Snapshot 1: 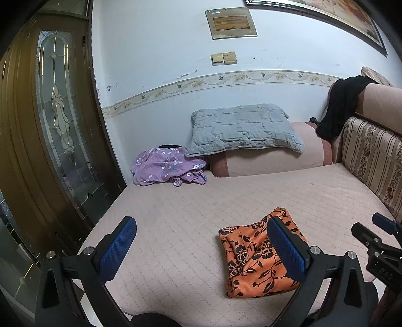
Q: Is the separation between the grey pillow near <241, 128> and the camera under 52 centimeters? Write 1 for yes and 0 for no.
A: 0
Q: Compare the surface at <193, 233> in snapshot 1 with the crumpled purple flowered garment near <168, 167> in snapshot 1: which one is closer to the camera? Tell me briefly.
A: The surface at <193, 233> in snapshot 1.
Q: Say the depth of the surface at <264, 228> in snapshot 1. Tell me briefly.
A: Depth: 41.6 centimeters.
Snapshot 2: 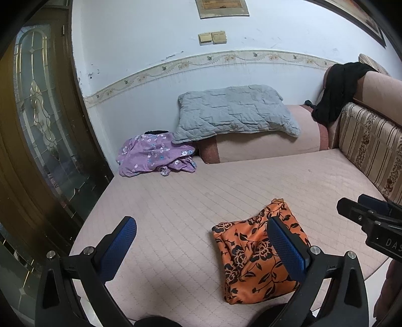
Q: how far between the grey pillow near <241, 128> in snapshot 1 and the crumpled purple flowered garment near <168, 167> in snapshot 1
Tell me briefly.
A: I'd say 43.8 centimeters.
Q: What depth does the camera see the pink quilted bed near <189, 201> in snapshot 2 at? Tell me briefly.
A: The depth is 57.6 centimeters.
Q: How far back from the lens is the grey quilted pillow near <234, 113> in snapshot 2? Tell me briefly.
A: Roughly 66.0 centimeters.
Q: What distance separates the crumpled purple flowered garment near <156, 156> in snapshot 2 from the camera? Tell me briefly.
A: The depth is 75.1 centimeters.
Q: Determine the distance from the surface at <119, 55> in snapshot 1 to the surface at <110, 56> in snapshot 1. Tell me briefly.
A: approx 10.5 centimeters
